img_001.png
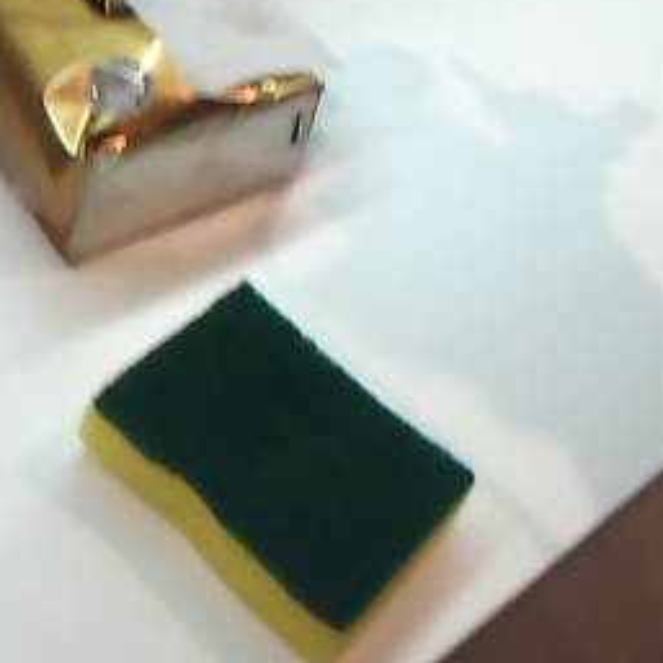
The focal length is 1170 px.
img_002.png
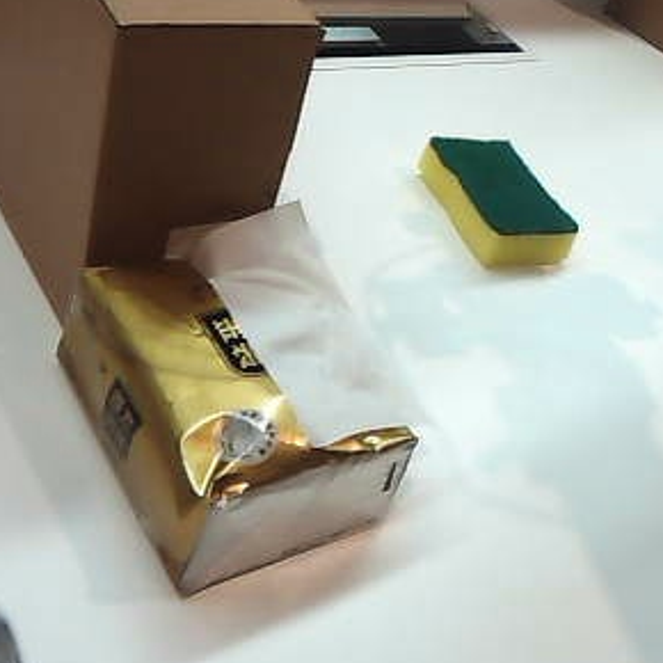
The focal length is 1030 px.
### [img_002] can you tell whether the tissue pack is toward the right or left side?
left

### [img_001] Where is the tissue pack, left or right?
left

